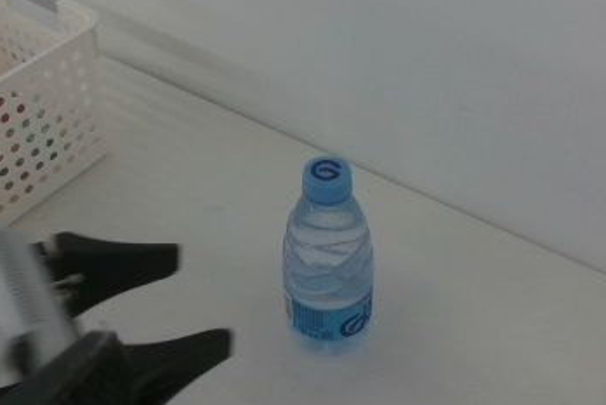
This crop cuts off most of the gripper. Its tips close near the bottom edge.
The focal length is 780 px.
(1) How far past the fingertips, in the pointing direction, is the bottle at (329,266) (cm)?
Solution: 36.2cm
